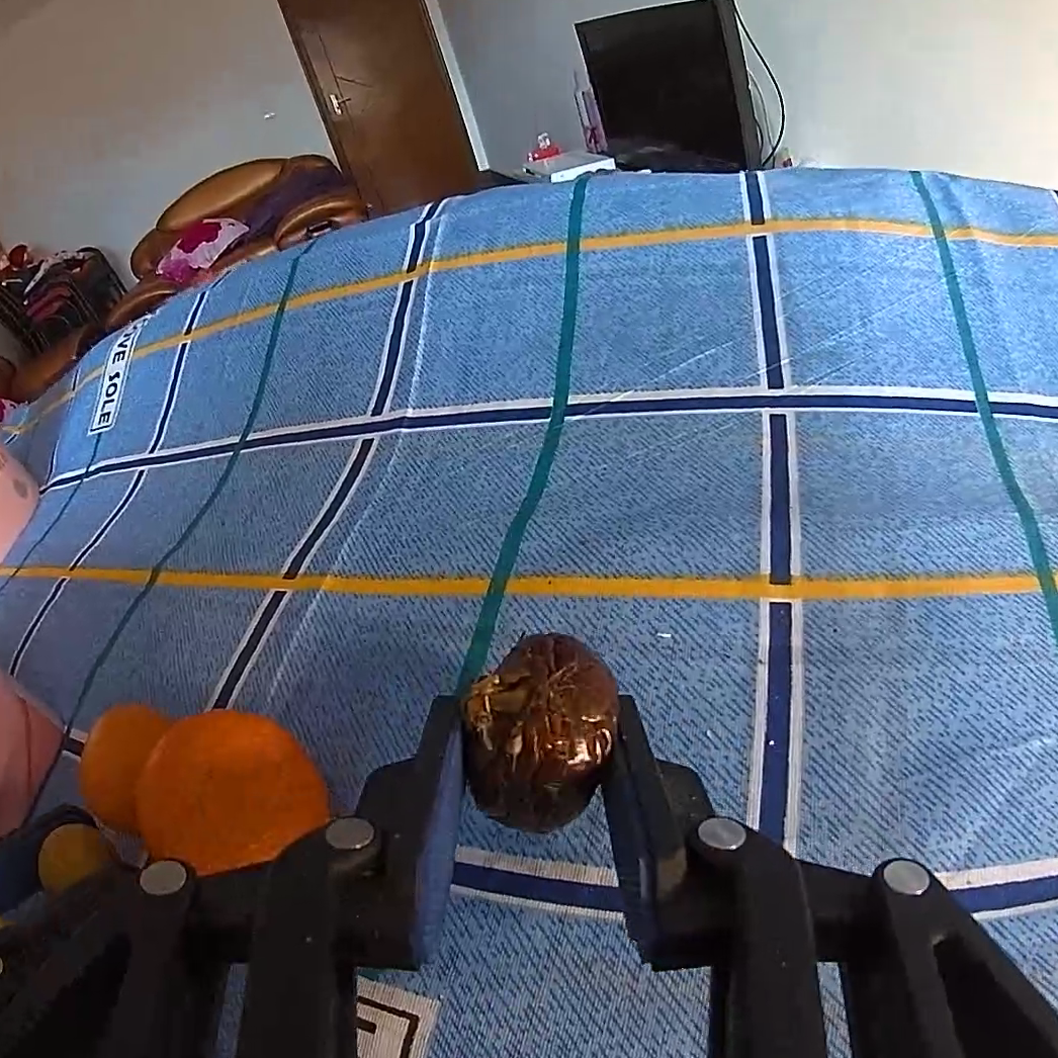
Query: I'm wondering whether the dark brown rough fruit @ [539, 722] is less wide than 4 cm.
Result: Yep.
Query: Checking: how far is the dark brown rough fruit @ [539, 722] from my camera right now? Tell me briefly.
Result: Close to 9.7 cm.
